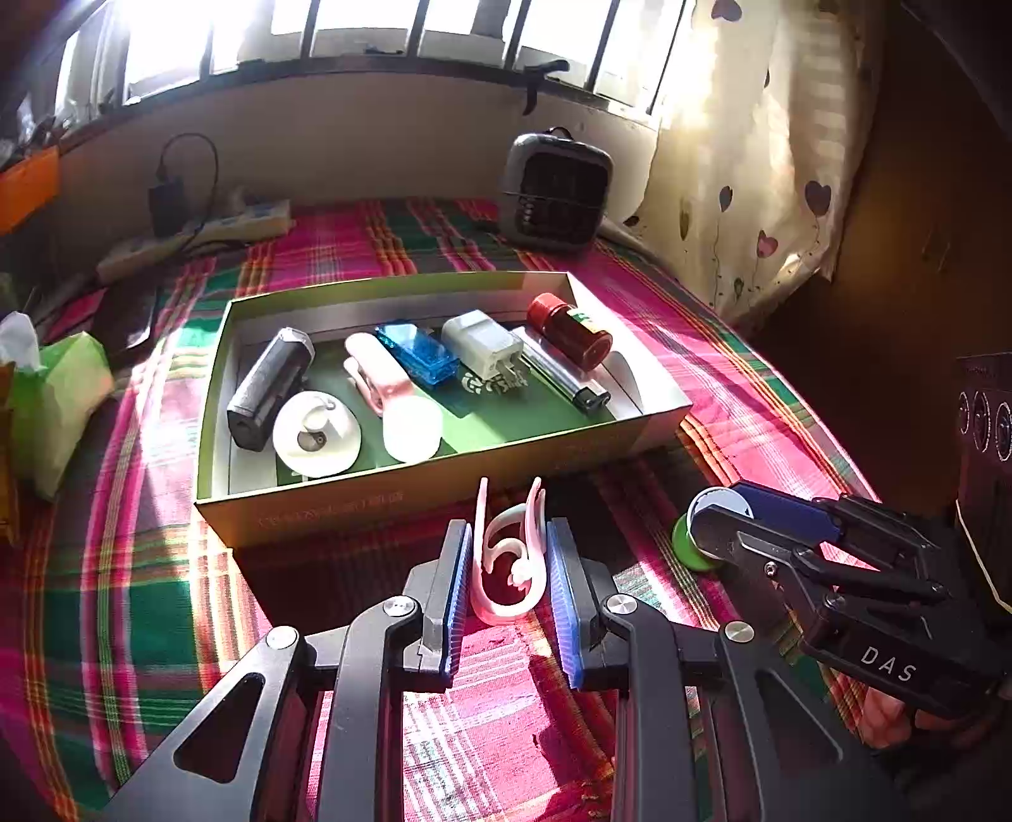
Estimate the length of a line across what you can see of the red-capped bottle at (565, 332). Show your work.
True size ≈ 2.9 cm
Edges: (554, 348), (581, 313)
Apparent size = √((581 - 554)² + (348 - 313)²) = 44 px
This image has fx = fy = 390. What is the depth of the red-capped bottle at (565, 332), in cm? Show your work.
Depth = focal length · true size / apparent size = 390 · 2.9 / 44 = 25.7 cm
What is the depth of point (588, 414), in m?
0.226
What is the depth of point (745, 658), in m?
0.055
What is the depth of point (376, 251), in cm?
33.0
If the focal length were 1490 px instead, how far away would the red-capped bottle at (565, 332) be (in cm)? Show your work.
Depth = focal length · true size / apparent size = 1490 · 2.9 / 44 = 98.2 cm
